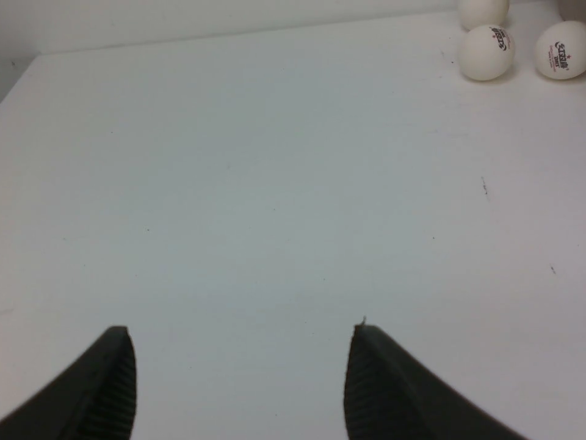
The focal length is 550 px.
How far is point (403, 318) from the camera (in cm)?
27.9
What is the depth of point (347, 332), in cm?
27.6
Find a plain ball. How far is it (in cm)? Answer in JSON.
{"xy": [485, 55], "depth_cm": 40.4}
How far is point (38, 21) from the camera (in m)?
0.56
